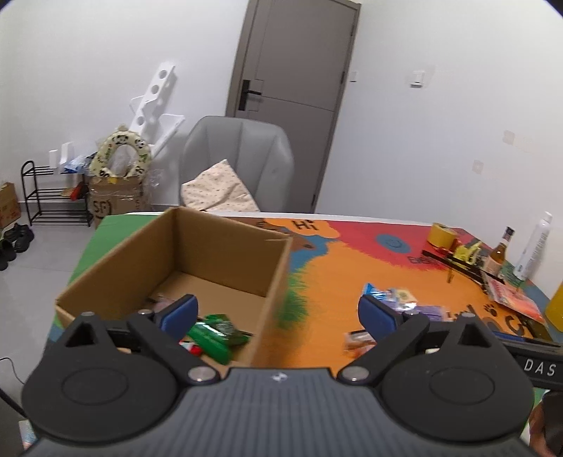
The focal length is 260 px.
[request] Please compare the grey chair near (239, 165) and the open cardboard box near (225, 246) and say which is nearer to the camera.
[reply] The open cardboard box.
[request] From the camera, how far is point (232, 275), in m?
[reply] Depth: 0.34 m.
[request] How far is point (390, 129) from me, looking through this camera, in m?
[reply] 1.39 m.
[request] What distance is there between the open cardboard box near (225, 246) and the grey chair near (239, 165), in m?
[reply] I get 0.86 m.
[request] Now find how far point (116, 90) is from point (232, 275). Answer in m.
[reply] Just about 1.87 m.
